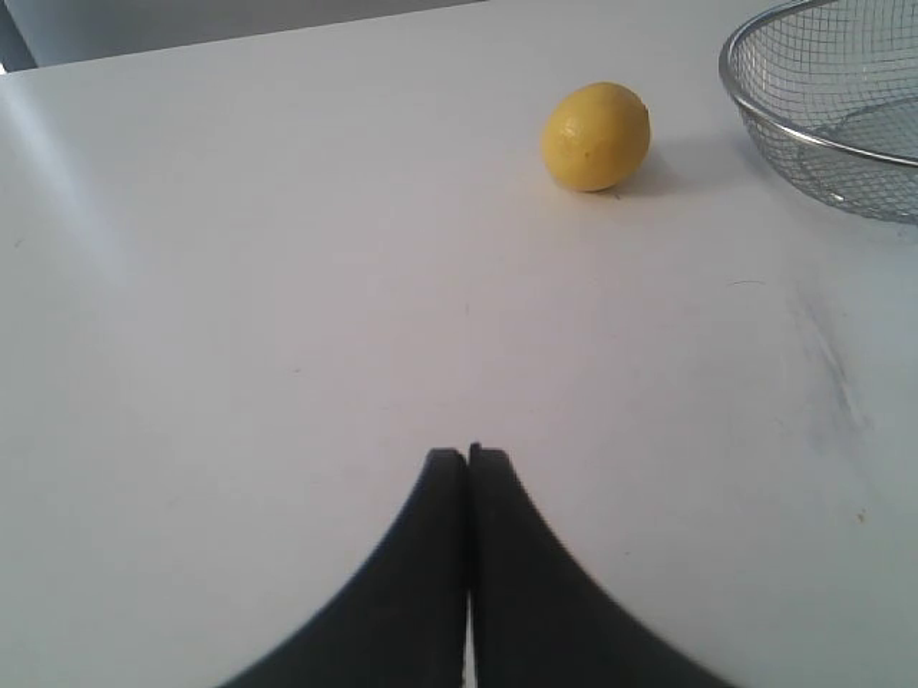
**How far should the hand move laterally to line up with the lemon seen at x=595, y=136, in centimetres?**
Around 7.2cm right.

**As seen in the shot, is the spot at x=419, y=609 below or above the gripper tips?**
The spot at x=419, y=609 appears below the gripper tips in the shot.

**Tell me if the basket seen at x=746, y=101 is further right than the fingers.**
yes

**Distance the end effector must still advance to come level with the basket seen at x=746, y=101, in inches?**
10.9in more.

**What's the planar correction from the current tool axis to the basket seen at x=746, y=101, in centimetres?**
Move 14.7cm right and 4.5cm up.

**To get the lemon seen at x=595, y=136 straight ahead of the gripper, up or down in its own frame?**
Shift up.

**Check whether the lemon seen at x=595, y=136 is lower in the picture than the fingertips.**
No.

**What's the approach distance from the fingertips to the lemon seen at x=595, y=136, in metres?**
0.281m in the pointing direction.

